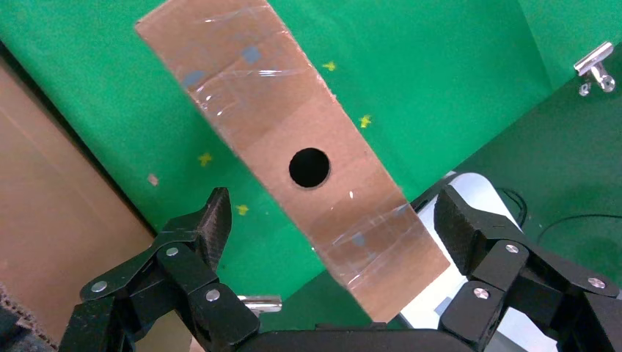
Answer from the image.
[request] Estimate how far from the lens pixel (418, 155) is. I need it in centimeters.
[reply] Maybe 45.1 cm.
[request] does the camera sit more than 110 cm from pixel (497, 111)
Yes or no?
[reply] No.
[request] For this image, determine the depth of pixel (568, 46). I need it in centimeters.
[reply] It's about 49.9 cm away.
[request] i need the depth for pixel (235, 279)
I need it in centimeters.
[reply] The camera is 41.1 cm from pixel (235, 279).
